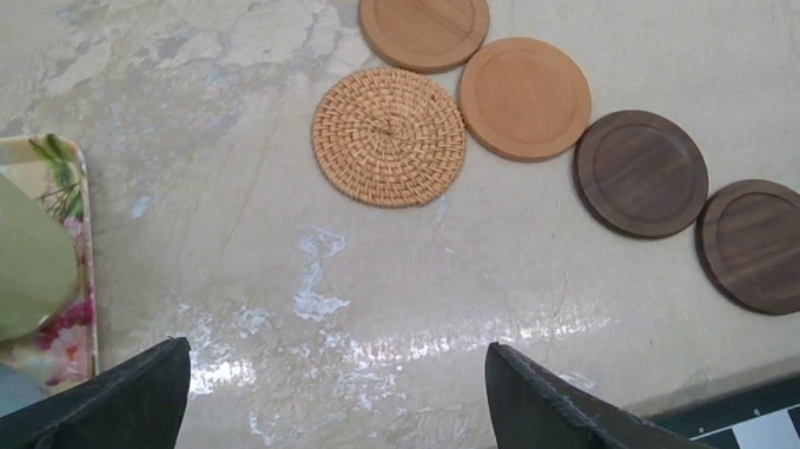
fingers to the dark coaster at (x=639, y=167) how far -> about 289 millimetres
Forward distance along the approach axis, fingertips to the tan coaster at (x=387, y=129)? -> about 216 millimetres
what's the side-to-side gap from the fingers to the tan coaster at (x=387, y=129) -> right 23 millimetres
